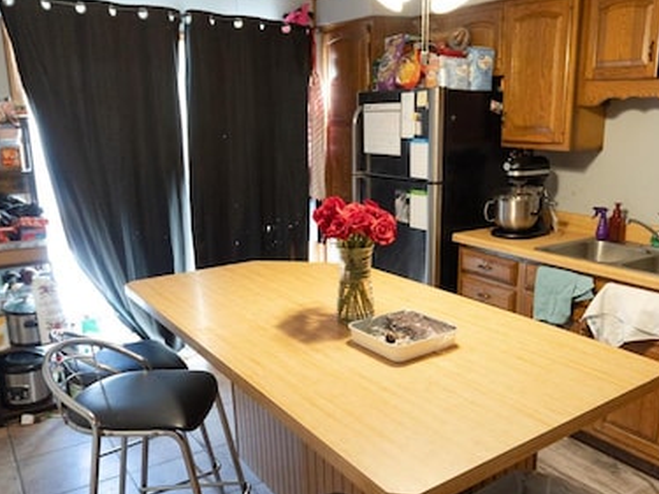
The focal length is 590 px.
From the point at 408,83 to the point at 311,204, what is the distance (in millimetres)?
1339

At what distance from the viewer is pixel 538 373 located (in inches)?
55.3

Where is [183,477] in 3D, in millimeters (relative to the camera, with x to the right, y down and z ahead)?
(-637, 1016, 2619)

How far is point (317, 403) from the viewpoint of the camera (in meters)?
1.29

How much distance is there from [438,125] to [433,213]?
453 millimetres

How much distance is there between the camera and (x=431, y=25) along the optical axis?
11.8 ft

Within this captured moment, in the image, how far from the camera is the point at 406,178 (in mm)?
3283

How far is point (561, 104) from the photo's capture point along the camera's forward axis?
9.43 feet

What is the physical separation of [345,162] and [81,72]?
163 centimetres

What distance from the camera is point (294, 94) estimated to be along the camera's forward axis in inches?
159

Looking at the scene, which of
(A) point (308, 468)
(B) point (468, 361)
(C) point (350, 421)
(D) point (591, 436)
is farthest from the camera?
(D) point (591, 436)

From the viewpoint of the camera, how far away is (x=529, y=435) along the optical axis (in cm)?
113

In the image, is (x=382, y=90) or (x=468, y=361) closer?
(x=468, y=361)

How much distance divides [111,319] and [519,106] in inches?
106

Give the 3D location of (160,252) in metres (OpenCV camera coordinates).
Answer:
(-1.02, 0.04, 3.73)

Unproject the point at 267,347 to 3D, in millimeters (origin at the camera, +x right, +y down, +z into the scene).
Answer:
(-164, 275, 1626)

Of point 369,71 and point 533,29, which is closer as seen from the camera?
point 533,29

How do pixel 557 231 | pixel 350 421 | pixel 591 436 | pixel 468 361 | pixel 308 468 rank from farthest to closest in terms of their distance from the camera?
1. pixel 557 231
2. pixel 591 436
3. pixel 308 468
4. pixel 468 361
5. pixel 350 421

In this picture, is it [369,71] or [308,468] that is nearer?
[308,468]

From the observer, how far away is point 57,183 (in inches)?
133

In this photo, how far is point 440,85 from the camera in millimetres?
3073

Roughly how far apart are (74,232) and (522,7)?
268 centimetres

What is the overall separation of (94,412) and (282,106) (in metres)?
2.76
